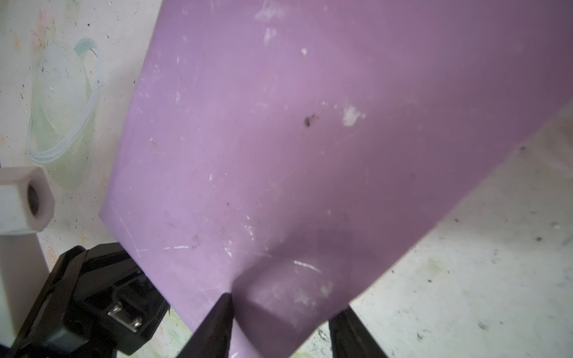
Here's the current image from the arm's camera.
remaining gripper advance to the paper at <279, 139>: 1.5 cm.
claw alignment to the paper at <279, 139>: 0.1 cm to the right, 6.9 cm up.
